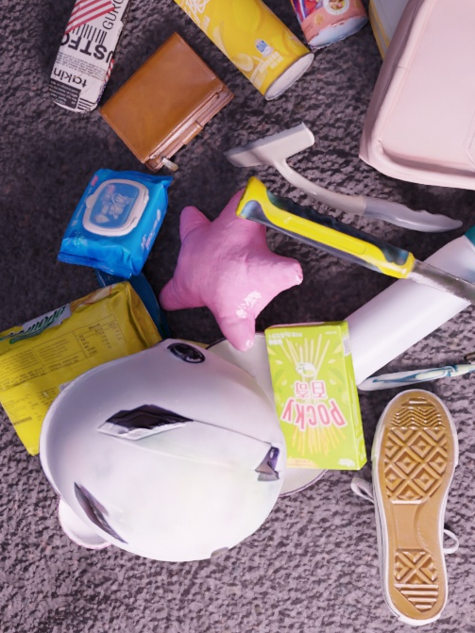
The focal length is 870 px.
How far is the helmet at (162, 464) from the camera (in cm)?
87.3
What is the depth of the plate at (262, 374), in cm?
98.3
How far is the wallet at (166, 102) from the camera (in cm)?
100.6
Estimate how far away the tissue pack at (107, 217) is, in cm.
98.9
